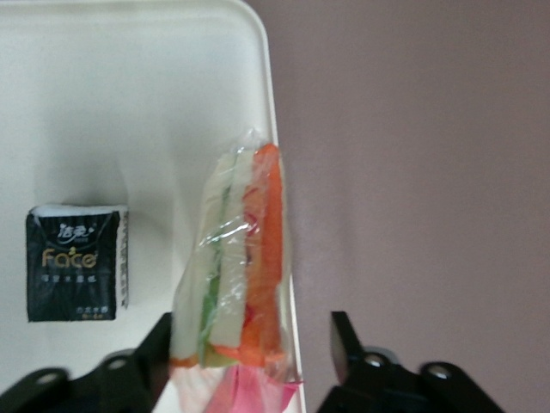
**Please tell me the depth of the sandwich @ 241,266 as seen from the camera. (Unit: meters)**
0.144m.

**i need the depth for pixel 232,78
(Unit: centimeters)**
24.2cm.

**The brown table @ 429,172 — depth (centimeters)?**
26.7cm.

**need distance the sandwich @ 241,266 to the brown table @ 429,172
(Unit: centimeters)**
19.2cm.

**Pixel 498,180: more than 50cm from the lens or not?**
No.

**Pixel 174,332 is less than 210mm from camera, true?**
Yes.

